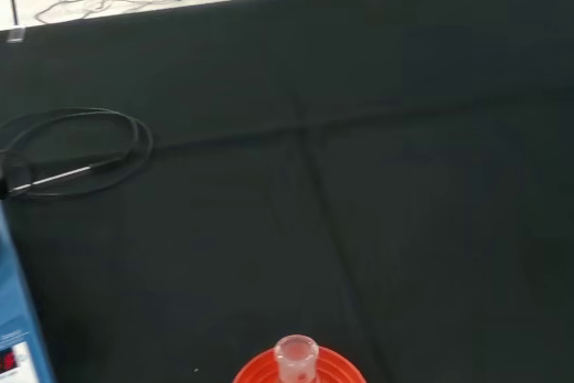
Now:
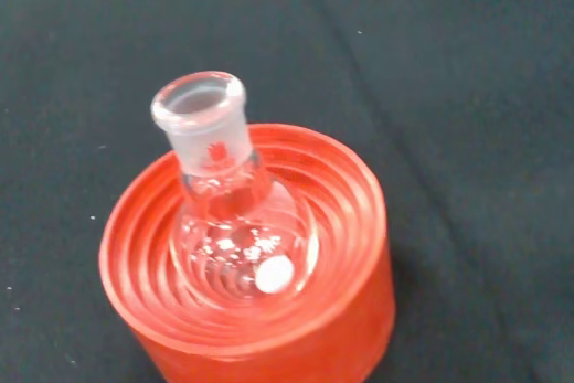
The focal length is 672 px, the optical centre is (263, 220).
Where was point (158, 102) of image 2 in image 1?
[278, 347]
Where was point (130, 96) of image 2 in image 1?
[218, 286]
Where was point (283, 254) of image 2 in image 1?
out of view
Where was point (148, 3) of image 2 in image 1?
[229, 217]
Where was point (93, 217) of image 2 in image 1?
[196, 368]
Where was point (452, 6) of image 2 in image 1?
[417, 263]
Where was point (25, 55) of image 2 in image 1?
[147, 240]
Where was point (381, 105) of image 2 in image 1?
[370, 324]
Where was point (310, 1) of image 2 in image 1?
[333, 239]
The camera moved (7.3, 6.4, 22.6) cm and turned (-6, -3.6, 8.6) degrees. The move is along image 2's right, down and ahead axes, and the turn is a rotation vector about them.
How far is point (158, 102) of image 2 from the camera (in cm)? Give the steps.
Same point in image 1: (278, 347)
Lens distortion: small
With the camera's turn undone = (278, 347) rotated by (6, 3.6, -8.6) degrees = (333, 269)
Shift in x = 333 − 158 = 175 px
Pixels from centre = 333 − 263 = 70 px
Depth = (focal length × move right − pixels from centre × move ahead) ÷ shift = (672 × 7.3 − 70 × 22.6) ÷ 175 = (4905.6 − 1582) ÷ 175 = 3323.6 ÷ 175 = 19.0 cm
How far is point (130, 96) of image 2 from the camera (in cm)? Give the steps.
Same point in image 1: (218, 286)
Lens distortion: small
With the camera's turn undone = (218, 286) rotated by (6, 3.6, -8.6) degrees = (265, 218)
Shift in x = 265 − 130 = 135 px
Pixels from centre = 265 − 263 = 2 px
Depth = (focal length × move right − pixels from centre × move ahead) ÷ shift = (672 × 7.3 − 2 × 22.6) ÷ 135 = (4905.6 − 45.2) ÷ 135 = 4860.4 ÷ 135 = 36.0 cm
